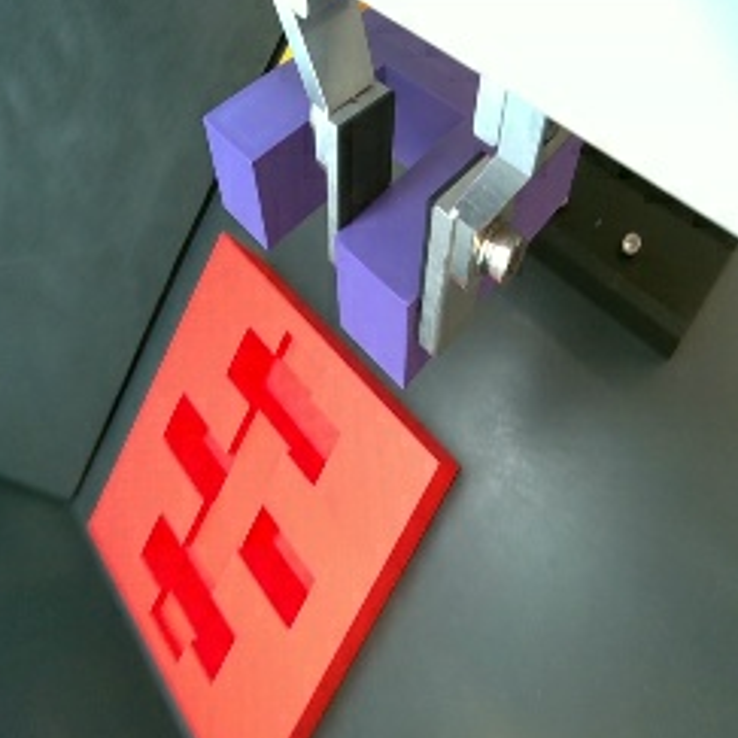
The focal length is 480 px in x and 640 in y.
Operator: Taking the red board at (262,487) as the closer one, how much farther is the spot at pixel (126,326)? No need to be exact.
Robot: 13 cm.
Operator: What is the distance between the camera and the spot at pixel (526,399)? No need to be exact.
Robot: 32 cm.
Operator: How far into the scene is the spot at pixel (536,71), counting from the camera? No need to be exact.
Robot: 7 cm.
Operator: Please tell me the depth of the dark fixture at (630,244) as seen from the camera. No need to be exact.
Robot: 30 cm.
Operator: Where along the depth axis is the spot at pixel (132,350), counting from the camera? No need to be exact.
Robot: 49 cm.
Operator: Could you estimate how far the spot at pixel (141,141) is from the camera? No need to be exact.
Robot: 44 cm.
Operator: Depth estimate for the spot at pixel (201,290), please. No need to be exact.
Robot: 39 cm.
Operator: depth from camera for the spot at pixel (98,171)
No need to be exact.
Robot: 44 cm.
